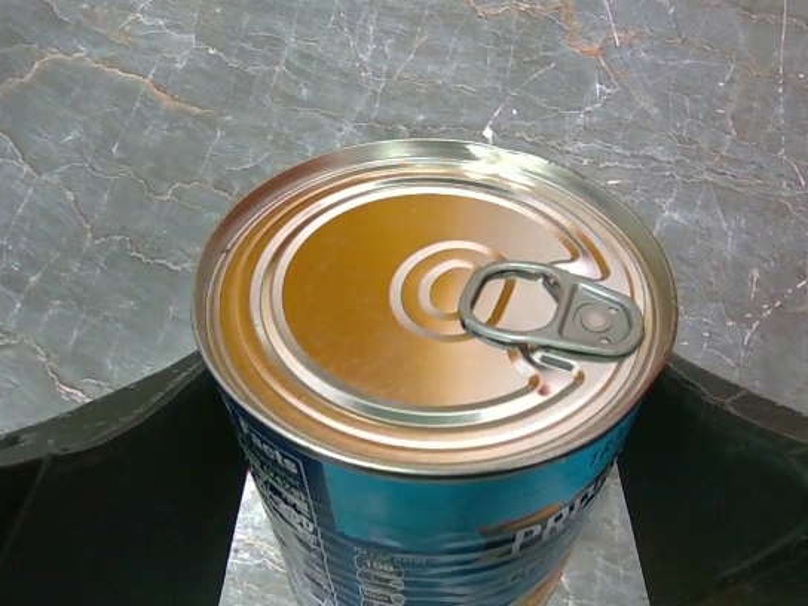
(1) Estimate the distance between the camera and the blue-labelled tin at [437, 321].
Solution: 10.0 cm
